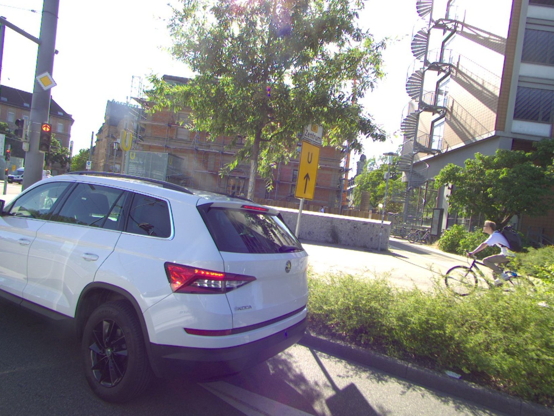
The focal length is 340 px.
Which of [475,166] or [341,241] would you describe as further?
[475,166]

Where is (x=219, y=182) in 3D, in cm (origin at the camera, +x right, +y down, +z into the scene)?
(-567, -242, 3371)

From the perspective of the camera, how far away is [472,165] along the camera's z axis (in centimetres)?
2066

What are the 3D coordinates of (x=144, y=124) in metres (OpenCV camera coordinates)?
(-13.37, -8.06, 34.54)

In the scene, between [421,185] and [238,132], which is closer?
[238,132]

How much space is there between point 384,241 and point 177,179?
17.5 meters

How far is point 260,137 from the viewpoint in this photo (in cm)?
601

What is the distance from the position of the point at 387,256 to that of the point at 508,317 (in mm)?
9666

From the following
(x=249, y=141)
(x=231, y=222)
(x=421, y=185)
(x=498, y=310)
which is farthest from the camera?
(x=421, y=185)

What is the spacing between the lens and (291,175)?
34.4 meters

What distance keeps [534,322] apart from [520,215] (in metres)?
20.2

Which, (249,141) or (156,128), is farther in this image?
(156,128)

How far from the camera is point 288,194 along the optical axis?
34.5 metres

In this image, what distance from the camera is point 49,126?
1013 centimetres

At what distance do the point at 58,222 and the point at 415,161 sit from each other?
119 feet

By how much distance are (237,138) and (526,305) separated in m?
4.90

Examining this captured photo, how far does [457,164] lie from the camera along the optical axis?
2729cm

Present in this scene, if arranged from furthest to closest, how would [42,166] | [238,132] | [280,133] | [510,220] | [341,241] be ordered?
[510,220]
[341,241]
[42,166]
[280,133]
[238,132]

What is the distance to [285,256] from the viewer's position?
276 centimetres

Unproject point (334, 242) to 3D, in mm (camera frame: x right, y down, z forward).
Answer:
(2683, 1566, 15893)

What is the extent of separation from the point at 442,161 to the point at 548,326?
29.0 meters

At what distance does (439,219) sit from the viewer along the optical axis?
76.2ft

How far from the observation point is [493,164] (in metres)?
20.7
